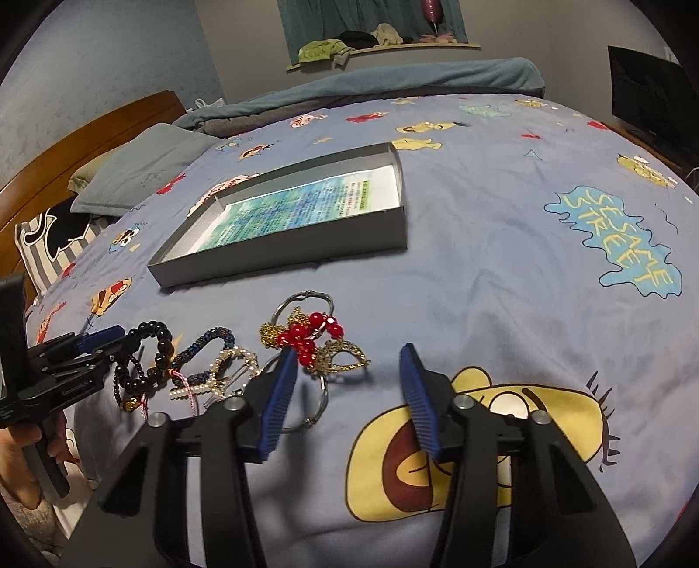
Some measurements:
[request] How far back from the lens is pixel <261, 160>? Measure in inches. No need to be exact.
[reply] 23
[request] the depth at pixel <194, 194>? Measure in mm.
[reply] 544
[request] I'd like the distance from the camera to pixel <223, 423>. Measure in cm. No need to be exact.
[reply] 7
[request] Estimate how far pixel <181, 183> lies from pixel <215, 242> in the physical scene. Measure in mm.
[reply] 534
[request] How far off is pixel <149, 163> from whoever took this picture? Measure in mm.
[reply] 776
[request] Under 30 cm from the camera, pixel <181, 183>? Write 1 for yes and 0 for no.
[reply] 0
